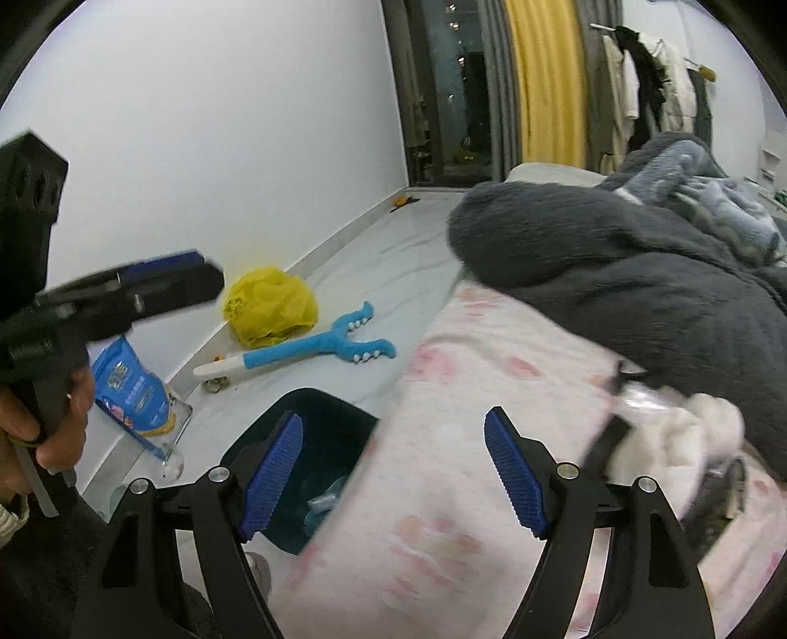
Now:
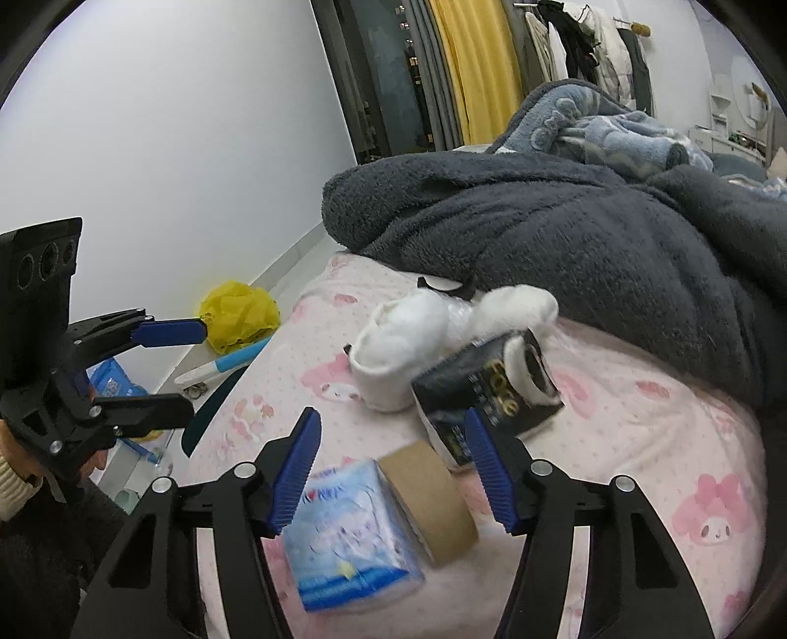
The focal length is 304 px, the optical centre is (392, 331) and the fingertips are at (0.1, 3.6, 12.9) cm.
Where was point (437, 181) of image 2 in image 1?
[622, 236]
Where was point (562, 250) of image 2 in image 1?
[737, 358]
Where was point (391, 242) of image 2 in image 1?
[572, 297]
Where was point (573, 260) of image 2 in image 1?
[744, 371]
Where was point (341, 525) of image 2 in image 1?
out of view
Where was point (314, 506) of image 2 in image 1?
out of view
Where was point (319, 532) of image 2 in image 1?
out of view
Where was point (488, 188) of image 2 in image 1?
[664, 259]
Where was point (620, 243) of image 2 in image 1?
[770, 359]
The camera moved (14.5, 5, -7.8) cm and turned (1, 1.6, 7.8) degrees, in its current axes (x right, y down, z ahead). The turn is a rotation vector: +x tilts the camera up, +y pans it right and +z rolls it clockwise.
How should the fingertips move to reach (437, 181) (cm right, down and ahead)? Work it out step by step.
Match in image 1: (622, 236)
Lens distortion: too large to triangulate
Depth by eye ≈ 29.6 cm
Right of the camera ≈ 4.8 cm
Down from the camera ≈ -16.3 cm
From the fingertips = (right, down, depth) - fingertips = (4.8, -16.3, 29.6) - (0.1, 3.6, 12.9) = (4.7, -19.9, 16.7) cm
Between the fingers? no
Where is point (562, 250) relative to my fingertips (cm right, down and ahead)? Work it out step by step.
Match in image 1: (737, 358)
Lens distortion: too large to triangulate
Depth by eye ≈ 20.2 cm
Right of the camera ≈ 13.2 cm
Down from the camera ≈ -6.3 cm
From the fingertips = (right, down, depth) - fingertips = (13.2, -6.3, 20.2) - (0.1, 3.6, 12.9) = (13.1, -9.9, 7.3) cm
Between the fingers? no
